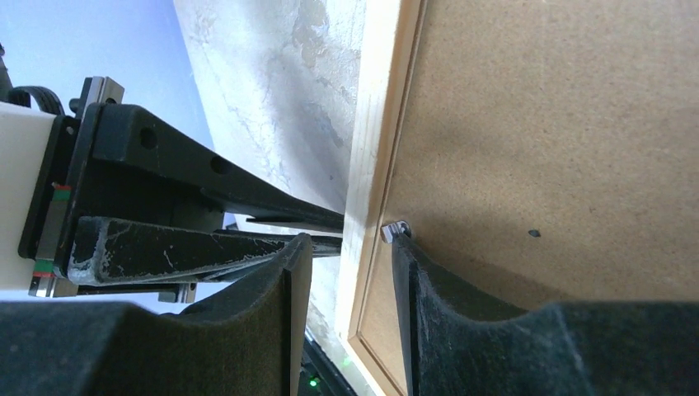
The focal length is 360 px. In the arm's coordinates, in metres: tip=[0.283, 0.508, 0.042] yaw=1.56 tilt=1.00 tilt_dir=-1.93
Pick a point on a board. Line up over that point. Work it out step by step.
Board: at (560, 124)
Where the gripper would land: (380, 228)
Offset right in the picture ≈ 0.056 m
Offset up in the picture ≈ 0.066 m
Picture right, in the arm's axes = (cos(yaw), sin(yaw)) = (cos(1.56), sin(1.56)) = (0.011, 1.000)
Picture up, in the arm's axes = (-sin(yaw), cos(yaw)) = (-1.000, 0.011)
Move = offset right × picture right + offset up × picture up = 0.056 × (0.011, 1.000) + 0.066 × (-1.000, 0.011) = (-0.065, 0.057) m
Target = tip + move = (0.283, 0.508) + (-0.065, 0.057) = (0.218, 0.565) m
Length of the move = √((-0.065)² + 0.057²) = 0.086 m
Already lined up (within 0.02 m)? 0.086 ≥ 0.02, so no
